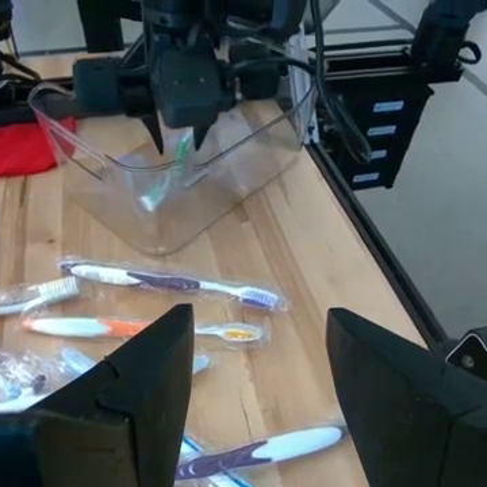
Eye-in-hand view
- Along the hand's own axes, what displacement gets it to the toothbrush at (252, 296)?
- 14 millimetres to the right, then 104 millimetres down, then 225 millimetres forward
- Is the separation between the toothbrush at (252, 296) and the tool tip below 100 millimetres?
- Nope
